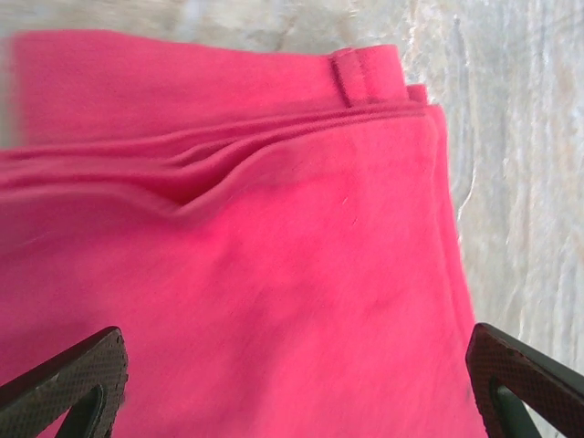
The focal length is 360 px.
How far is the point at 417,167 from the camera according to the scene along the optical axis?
209 mm

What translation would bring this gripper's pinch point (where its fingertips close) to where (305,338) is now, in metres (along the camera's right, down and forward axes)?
(0.005, 0.021, 0.069)

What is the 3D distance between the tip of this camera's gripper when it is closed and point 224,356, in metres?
0.06

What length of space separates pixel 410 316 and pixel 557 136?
29.0 cm

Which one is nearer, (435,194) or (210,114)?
(210,114)

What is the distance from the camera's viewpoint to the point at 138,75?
0.13 m

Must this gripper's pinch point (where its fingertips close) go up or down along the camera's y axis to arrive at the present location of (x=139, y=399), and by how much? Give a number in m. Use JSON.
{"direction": "down", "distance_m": 0.028}

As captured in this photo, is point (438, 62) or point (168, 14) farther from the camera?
point (438, 62)

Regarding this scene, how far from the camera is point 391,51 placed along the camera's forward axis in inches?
7.80

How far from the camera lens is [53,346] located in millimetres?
110

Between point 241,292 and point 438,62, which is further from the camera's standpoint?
point 438,62

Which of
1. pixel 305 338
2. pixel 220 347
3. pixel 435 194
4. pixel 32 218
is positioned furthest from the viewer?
pixel 435 194

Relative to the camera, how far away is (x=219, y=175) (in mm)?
138

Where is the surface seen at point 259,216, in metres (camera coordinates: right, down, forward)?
(-0.013, -0.002, 0.153)

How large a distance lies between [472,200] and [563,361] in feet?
0.66

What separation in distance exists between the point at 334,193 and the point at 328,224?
0.052 feet

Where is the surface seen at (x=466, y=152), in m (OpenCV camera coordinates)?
(0.128, -0.051, 0.259)

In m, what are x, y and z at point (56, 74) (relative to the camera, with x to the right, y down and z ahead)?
(-0.079, -0.050, 0.118)

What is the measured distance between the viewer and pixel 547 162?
1.112ft

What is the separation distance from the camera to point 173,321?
130mm

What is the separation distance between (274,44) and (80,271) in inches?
5.10

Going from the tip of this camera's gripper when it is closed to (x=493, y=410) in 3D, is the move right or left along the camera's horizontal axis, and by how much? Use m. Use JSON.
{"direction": "right", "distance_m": 0.046}

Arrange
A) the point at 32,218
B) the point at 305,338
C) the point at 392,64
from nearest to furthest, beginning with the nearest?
the point at 32,218 < the point at 305,338 < the point at 392,64

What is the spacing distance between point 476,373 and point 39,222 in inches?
5.15

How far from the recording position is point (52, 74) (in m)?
0.12

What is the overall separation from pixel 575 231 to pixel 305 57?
14.11 inches

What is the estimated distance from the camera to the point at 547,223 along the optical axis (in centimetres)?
33.0
